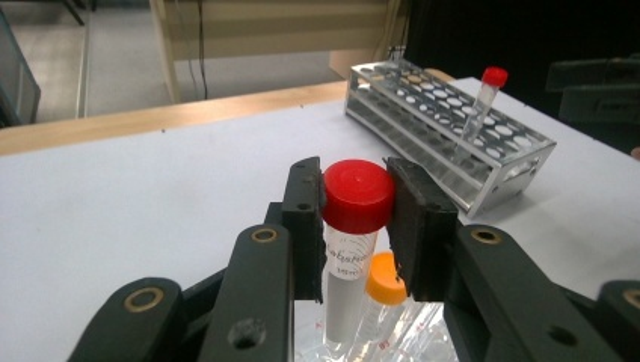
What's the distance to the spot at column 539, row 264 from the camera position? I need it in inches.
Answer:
12.1 in
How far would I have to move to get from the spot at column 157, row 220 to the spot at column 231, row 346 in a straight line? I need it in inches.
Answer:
11.6 in
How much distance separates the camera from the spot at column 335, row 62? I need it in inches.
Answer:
95.2 in
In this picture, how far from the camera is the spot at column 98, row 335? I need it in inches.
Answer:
1.9 in
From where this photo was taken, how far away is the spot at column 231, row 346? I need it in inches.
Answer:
1.8 in
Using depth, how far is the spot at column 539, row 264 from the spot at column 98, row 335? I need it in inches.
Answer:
14.1 in
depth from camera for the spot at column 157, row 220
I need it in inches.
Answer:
12.0 in
